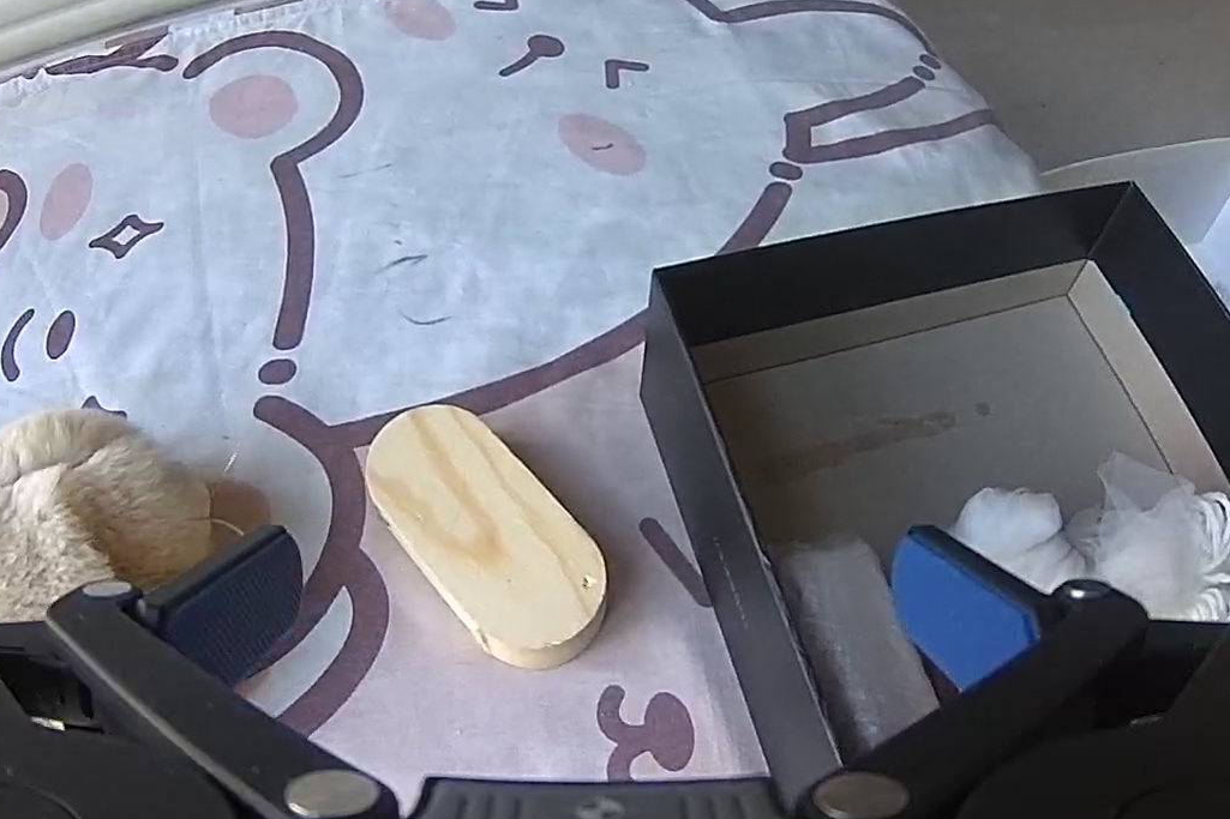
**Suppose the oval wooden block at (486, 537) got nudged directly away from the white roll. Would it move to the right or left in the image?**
Left

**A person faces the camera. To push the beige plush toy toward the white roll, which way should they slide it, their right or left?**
Left

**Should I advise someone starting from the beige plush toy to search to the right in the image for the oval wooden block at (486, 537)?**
Yes

